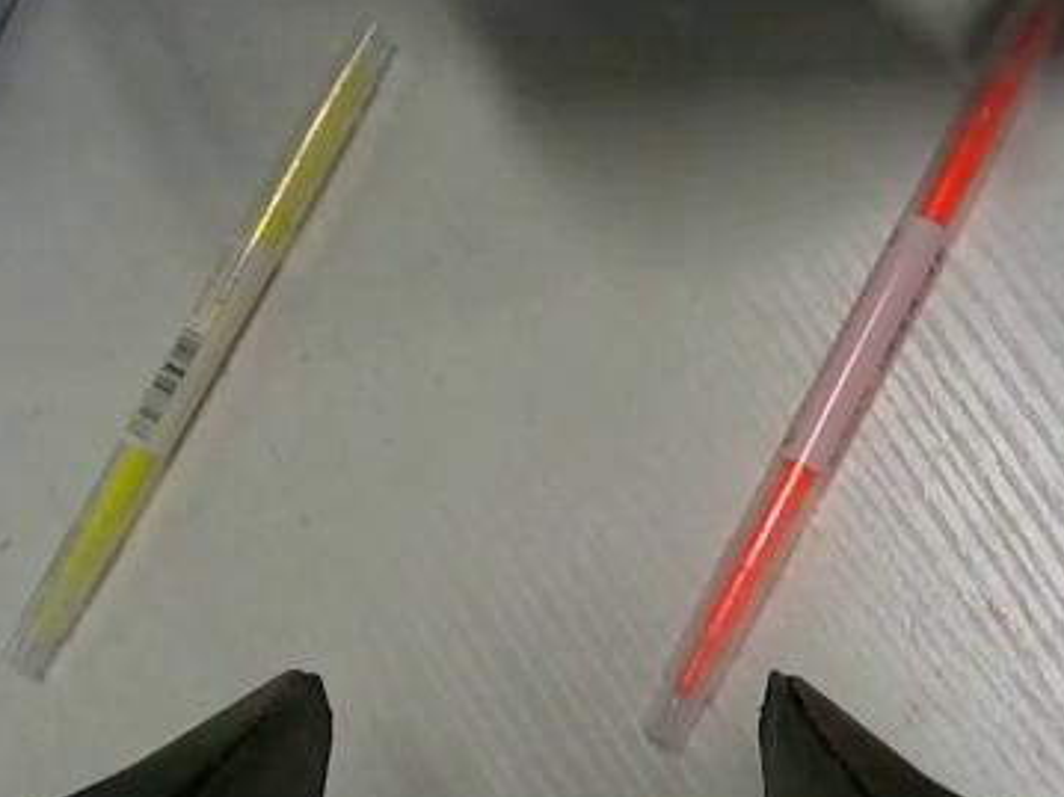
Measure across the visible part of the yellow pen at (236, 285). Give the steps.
True span ≈ 15.5 cm
Edge pixels: (21, 669), (379, 34)
Span in the image = √((379 - 21)² + (669 - 34)²) = 729 px
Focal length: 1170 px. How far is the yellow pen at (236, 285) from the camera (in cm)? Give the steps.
Distance from the camera = focal length · true span / span in the image = 1170 · 15.5 / 729 = 24.9 cm
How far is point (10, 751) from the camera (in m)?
0.244
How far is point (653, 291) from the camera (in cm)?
22.2
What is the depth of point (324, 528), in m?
0.232
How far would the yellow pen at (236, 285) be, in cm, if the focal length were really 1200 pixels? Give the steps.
Distance from the camera = focal length · true span / span in the image = 1200 · 15.5 / 729 = 25.5 cm
